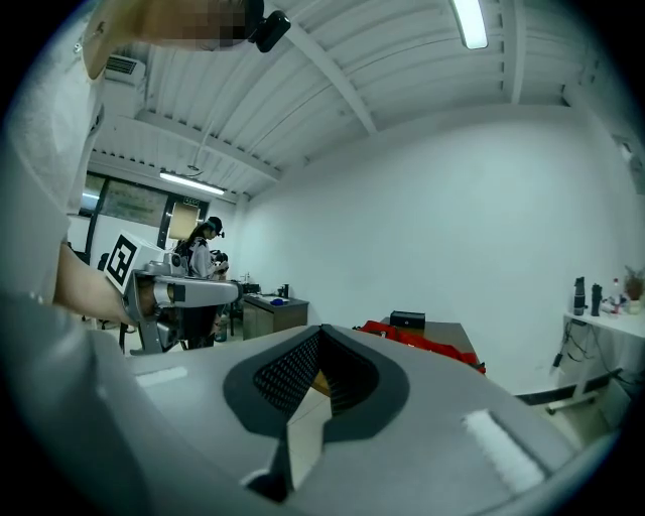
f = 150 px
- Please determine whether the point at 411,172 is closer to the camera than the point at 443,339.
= No
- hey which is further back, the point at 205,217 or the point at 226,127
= point at 205,217
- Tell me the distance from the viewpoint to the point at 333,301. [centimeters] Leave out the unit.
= 158
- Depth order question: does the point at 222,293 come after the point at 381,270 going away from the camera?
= No
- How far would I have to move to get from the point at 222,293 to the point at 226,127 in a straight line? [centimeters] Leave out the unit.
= 257
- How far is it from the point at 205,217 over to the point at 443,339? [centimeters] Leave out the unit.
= 470
